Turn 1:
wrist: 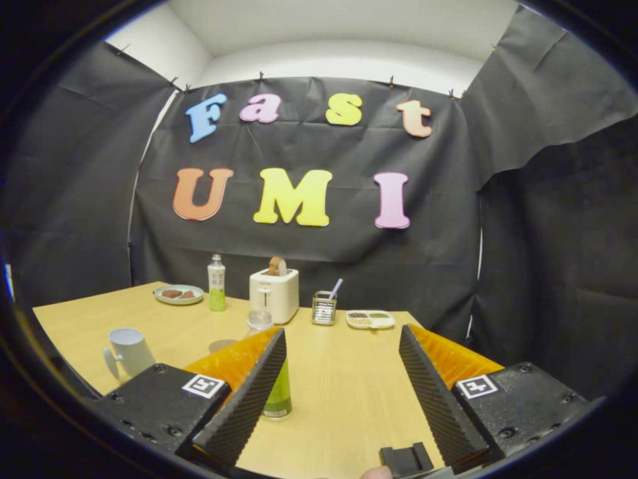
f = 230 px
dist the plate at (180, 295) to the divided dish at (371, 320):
71.2 centimetres
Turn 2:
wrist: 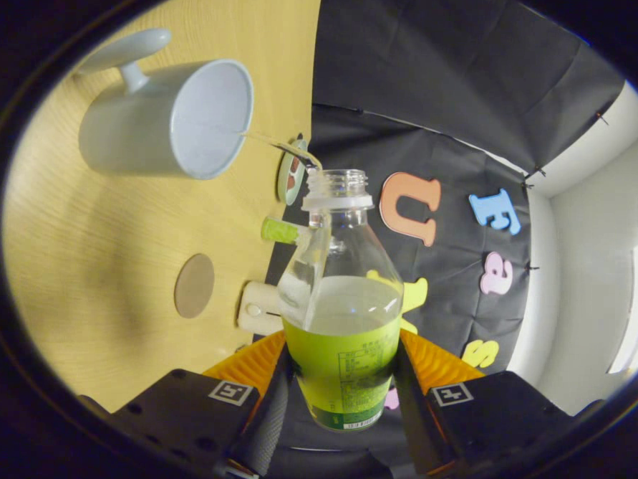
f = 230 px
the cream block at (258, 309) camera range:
47.8 centimetres
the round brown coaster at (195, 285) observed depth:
31.1 centimetres
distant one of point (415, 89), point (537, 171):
Point (537, 171)
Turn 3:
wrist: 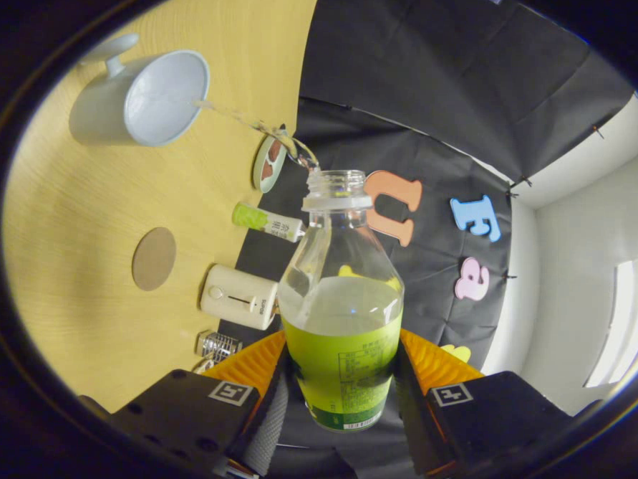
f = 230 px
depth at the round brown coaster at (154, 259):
28.7 centimetres
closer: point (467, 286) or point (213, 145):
Point (213, 145)
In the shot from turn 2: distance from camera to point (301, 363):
10.3 centimetres
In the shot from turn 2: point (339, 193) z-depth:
10.1 centimetres
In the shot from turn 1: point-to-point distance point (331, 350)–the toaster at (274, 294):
25.7 centimetres
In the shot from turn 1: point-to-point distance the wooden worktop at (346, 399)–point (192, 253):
97.2 centimetres
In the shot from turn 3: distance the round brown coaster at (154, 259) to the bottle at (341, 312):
33.0 centimetres
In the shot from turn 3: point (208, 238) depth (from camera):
48.6 centimetres
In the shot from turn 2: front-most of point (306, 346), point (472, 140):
Point (306, 346)
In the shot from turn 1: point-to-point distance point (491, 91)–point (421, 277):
108.8 centimetres
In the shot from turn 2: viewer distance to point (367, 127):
90.8 centimetres
